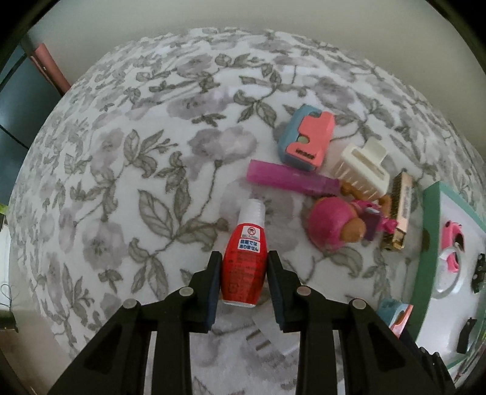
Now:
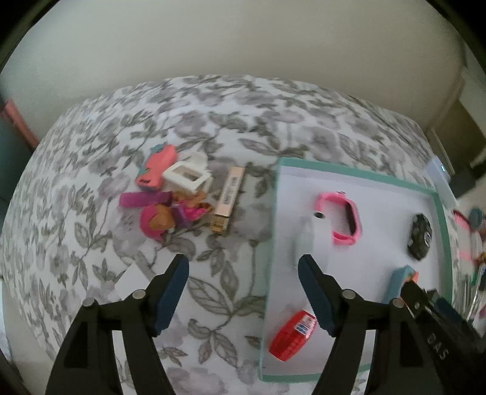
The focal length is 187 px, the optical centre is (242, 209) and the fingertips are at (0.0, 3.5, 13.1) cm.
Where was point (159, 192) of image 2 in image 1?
[317, 175]
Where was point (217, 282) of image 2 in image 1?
[375, 303]
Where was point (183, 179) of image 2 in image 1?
[369, 171]
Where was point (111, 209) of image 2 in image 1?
[225, 182]
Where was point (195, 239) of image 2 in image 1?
[362, 251]
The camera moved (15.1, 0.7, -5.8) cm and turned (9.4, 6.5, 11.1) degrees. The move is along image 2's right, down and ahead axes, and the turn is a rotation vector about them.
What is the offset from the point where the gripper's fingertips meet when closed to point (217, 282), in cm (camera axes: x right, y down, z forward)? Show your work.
In image 1: (375, 303)
Lens distortion: too large to triangulate
Estimated depth ≈ 18.1 cm
Right of the camera ≈ -2.6 cm
Down from the camera ≈ 7.6 cm
From the fingertips = (right, down, depth) - fingertips = (-2.6, 7.6, 18.1) - (0.0, 3.5, 13.1) = (-2.6, 4.1, 5.0) cm
Between the fingers? no
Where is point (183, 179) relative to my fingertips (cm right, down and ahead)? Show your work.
In image 1: (369, 171)
Lens distortion: too large to triangulate
Estimated depth ≈ 20.1 cm
Right of the camera ≈ -6.7 cm
Down from the camera ≈ -3.4 cm
From the fingertips = (right, down, depth) - fingertips = (-6.7, -3.4, 20.1) - (0.0, 3.5, 13.1) = (-6.7, -6.9, 7.0) cm
Between the fingers? no
